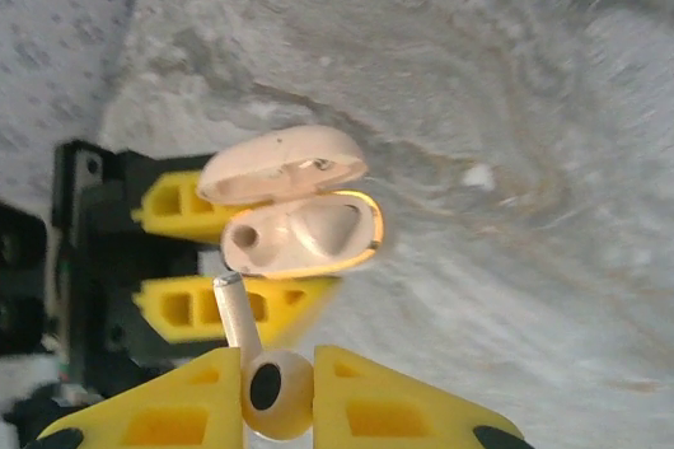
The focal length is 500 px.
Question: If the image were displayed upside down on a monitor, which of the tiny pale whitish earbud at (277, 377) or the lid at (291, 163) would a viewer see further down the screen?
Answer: the lid

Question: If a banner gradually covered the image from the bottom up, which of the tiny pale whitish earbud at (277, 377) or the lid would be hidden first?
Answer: the tiny pale whitish earbud

